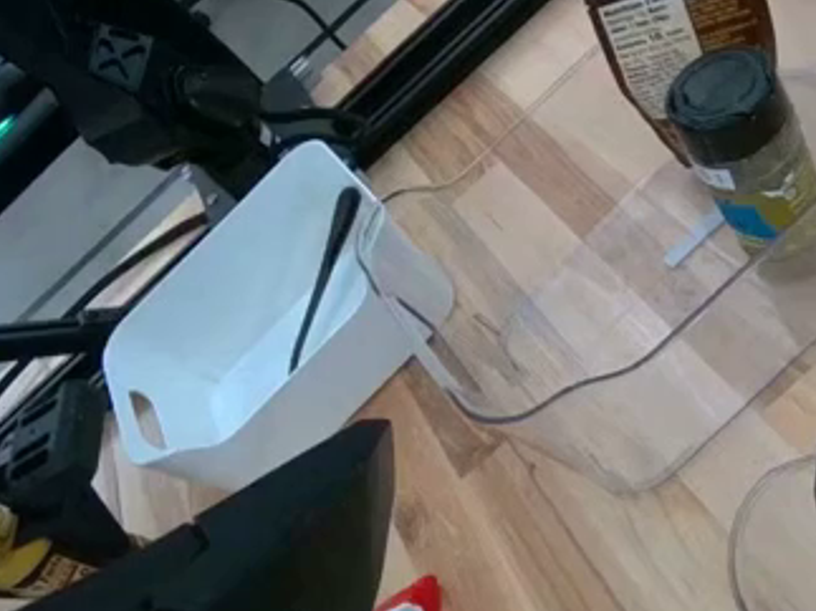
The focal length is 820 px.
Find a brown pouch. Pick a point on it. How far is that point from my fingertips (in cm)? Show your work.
Where the fingertips would meet: pixel (612, 459), depth ≈ 10.9 cm
Brown pouch: pixel (675, 1), depth ≈ 36.5 cm
Ahead = object depth - fingertip depth = 36.5 - 10.9 = 25.6 cm
Right of the fingertips ≈ 5.3 cm
Down from the fingertips ≈ -16.0 cm
Straight-line distance = √(ahead² + right² + down²) = √(25.6² + 5.3² + (-16.0)²) = 30.7 cm
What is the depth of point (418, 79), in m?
0.632
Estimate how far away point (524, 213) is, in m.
0.509
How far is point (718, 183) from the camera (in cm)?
34.2
